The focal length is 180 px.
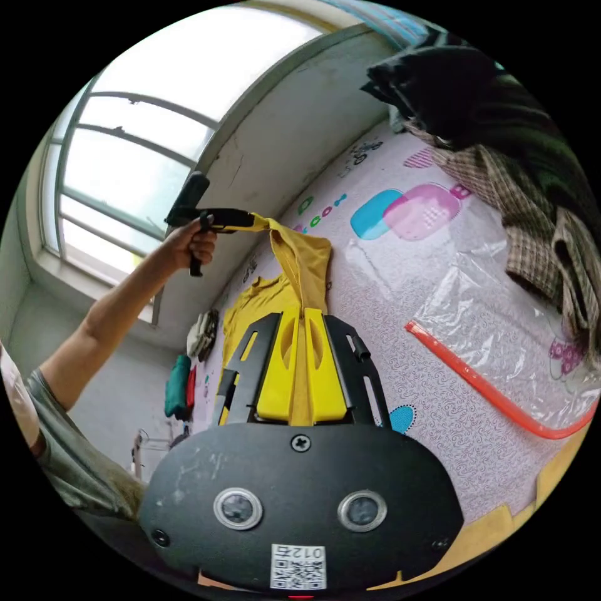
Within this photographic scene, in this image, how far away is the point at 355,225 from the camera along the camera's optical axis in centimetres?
43.2

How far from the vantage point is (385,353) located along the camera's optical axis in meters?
0.264

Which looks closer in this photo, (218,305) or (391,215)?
(391,215)

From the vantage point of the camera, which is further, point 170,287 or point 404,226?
point 170,287

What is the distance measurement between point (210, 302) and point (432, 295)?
1574mm

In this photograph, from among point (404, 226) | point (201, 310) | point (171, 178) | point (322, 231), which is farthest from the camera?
point (201, 310)

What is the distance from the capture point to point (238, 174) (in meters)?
0.711

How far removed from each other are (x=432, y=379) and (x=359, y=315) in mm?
176

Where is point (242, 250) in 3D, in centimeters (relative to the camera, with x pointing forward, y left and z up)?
(109.8, 37.0, 36.8)

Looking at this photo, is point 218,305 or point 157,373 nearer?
point 218,305

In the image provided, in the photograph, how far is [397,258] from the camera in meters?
0.306

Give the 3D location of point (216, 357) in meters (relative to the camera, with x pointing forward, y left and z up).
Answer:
(0.911, 0.462, -0.291)

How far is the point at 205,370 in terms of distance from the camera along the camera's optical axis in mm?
1018

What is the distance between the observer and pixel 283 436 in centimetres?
4.6

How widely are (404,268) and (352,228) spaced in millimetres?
208

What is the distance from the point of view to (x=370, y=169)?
1.526 ft

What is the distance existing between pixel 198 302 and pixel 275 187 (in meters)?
1.156

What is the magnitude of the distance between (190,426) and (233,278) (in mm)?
1161

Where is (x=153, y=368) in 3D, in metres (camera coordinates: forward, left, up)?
(1.834, 1.988, -0.859)

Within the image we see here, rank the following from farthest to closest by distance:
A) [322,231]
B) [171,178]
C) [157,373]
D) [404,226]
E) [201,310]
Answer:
[157,373] → [201,310] → [171,178] → [322,231] → [404,226]

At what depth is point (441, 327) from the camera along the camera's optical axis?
8.18 inches

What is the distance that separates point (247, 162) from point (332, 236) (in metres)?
0.629

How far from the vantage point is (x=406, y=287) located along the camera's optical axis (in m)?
0.274
